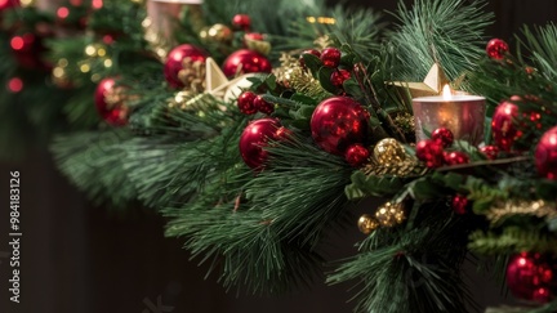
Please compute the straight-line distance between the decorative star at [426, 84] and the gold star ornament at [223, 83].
approx. 9.5 in
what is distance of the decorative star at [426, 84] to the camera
approx. 40.1 in
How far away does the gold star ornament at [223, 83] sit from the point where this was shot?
approx. 47.7 in
